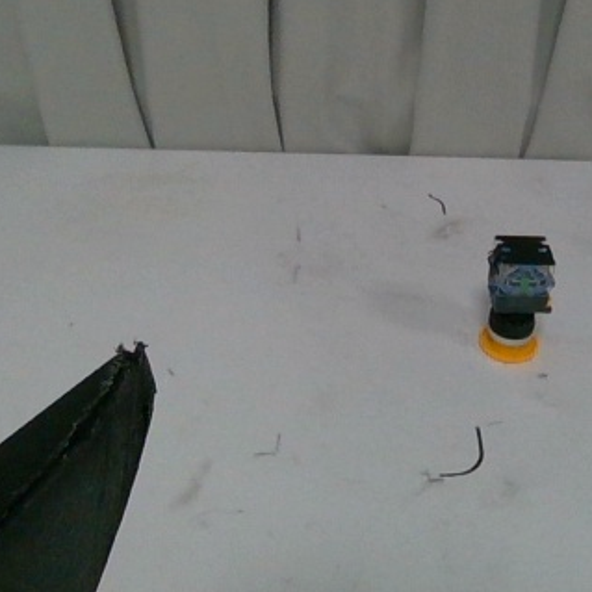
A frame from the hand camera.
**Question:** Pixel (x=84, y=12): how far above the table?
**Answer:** Its height is 14.2cm.

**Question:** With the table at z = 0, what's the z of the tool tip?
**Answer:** The drop is 25.9cm.

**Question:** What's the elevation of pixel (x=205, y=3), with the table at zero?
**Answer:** It's 15.1cm up.

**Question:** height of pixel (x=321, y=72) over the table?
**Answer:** Its height is 8.7cm.

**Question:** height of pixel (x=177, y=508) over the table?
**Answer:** Its height is 0.0cm.

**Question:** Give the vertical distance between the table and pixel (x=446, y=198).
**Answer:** It's 0.0cm up.

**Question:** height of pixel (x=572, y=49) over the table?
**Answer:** Its height is 12.0cm.

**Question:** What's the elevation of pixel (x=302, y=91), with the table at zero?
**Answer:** Its height is 6.8cm.

